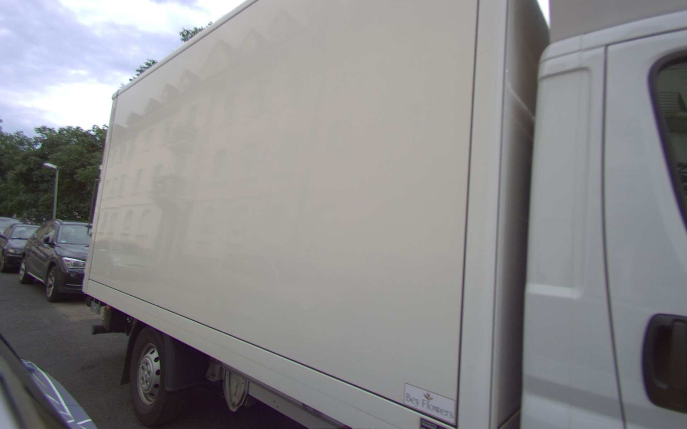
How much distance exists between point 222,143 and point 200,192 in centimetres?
44

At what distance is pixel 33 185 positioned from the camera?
97.1 feet

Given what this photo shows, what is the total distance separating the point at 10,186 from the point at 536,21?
48.2 m

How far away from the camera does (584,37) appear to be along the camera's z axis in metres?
1.13

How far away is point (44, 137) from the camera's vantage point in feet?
99.9

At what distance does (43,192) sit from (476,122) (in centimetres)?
3667

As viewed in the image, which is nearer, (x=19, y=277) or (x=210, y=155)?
(x=210, y=155)

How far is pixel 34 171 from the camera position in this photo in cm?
2935

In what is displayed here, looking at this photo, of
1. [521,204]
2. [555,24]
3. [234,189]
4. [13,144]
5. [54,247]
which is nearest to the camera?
[521,204]

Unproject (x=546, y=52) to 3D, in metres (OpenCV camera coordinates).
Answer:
(0.62, -0.47, 1.07)

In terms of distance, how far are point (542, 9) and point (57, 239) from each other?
8881 mm

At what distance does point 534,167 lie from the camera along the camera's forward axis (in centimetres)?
111

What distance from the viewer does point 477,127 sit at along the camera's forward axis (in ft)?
3.98

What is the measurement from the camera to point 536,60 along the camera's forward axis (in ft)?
3.48

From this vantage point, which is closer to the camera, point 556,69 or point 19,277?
point 556,69

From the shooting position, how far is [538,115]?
1048 millimetres

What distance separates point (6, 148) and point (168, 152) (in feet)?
177

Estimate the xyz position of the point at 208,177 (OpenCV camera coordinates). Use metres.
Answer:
(-0.89, -0.24, 2.45)

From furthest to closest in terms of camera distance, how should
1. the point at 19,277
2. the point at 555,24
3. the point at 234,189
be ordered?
the point at 19,277 → the point at 234,189 → the point at 555,24

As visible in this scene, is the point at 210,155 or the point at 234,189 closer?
the point at 234,189

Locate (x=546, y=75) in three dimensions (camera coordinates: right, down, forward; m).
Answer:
(0.60, -0.39, 1.03)

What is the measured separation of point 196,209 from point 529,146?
2044mm

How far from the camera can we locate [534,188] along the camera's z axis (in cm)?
106
